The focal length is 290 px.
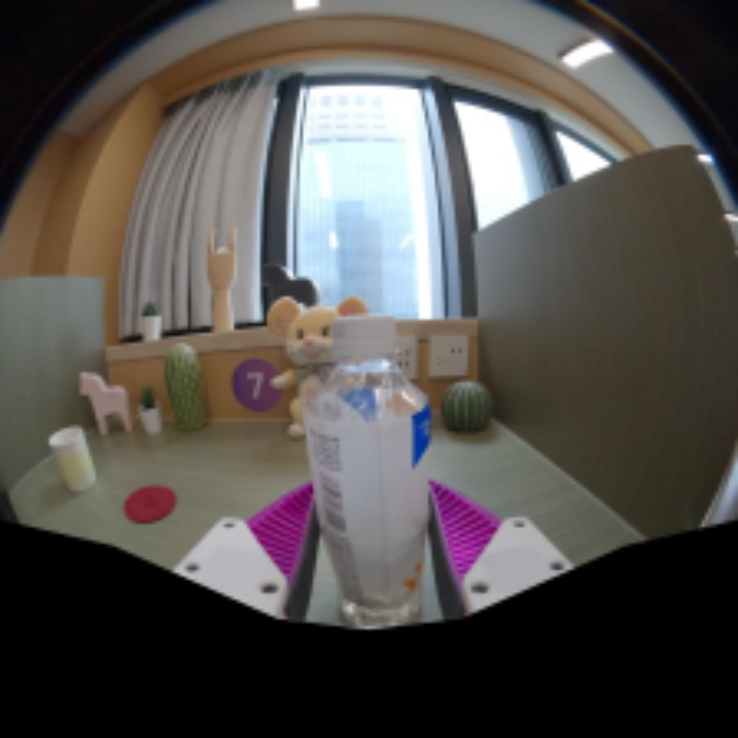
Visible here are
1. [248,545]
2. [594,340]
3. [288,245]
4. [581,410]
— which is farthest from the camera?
[288,245]

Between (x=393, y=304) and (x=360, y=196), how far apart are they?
526 mm

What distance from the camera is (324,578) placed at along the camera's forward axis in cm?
19.8

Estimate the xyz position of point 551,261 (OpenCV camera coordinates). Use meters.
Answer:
(0.257, -0.150, 0.326)

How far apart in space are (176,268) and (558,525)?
1.140 meters

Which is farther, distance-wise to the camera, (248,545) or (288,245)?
(288,245)

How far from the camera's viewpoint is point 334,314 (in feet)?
1.676

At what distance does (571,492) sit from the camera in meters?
0.268

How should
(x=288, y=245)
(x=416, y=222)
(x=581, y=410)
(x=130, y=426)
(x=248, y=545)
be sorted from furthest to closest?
(x=416, y=222) > (x=288, y=245) > (x=130, y=426) > (x=581, y=410) > (x=248, y=545)

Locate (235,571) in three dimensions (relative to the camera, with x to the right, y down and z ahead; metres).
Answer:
(-0.043, 0.065, 0.066)

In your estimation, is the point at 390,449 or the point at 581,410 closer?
the point at 390,449

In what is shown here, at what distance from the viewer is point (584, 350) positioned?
0.928ft

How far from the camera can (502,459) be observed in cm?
38.8

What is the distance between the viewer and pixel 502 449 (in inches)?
16.41

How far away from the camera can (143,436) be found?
471 millimetres

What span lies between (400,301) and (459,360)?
2.245ft

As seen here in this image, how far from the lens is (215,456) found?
1.399 ft

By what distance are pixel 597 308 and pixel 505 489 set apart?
250 millimetres

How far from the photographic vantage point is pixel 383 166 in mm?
1119

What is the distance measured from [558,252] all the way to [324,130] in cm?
134.0

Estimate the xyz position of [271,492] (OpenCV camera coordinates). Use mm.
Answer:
(-127, 162, 335)

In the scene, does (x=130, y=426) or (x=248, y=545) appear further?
(x=130, y=426)

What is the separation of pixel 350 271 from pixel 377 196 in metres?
0.389
